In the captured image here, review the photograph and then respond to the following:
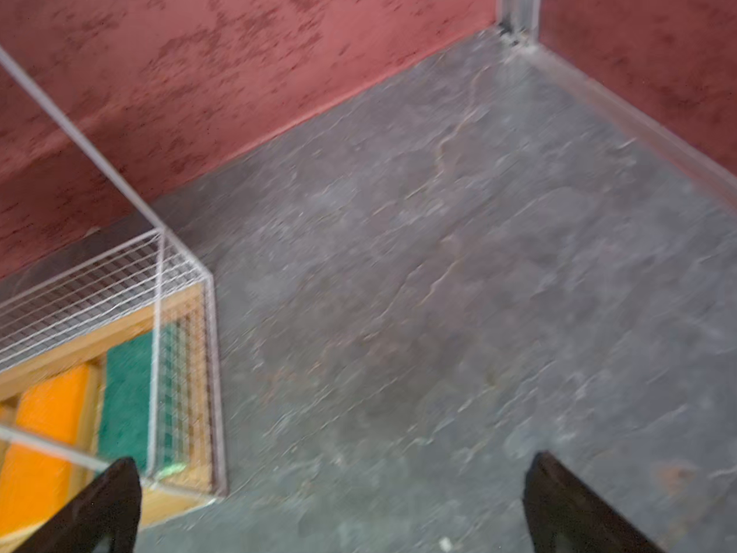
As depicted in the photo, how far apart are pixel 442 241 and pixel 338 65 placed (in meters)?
0.276

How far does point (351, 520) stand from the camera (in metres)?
0.262

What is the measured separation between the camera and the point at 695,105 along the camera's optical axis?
372 mm

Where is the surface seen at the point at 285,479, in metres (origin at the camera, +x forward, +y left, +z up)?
(0.283, 0.061, -0.135)

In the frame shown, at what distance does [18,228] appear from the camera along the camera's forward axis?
1.562 ft

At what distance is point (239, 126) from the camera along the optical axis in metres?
0.490

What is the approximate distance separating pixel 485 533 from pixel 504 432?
0.056 m

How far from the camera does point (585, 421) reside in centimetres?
26.3

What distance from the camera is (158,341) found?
0.268 metres

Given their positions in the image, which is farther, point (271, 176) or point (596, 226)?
point (271, 176)

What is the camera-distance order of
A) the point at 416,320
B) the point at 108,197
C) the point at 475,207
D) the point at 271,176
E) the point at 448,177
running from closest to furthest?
1. the point at 416,320
2. the point at 475,207
3. the point at 448,177
4. the point at 271,176
5. the point at 108,197

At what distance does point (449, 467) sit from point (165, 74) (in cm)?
45.4

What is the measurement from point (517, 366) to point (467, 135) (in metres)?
0.229

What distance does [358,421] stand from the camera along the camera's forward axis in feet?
0.956

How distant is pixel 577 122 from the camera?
0.383 meters

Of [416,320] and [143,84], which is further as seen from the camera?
[143,84]

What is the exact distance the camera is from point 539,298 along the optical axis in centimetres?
30.8

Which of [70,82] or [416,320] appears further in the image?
[70,82]

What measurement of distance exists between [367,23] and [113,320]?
1.397 ft

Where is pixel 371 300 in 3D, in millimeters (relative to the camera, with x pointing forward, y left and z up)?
(338, -1, -19)

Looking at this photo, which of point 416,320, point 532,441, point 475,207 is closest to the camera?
point 532,441

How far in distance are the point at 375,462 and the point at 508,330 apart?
0.129 meters

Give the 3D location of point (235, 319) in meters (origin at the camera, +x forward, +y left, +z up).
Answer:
(0.362, 0.127, -0.038)
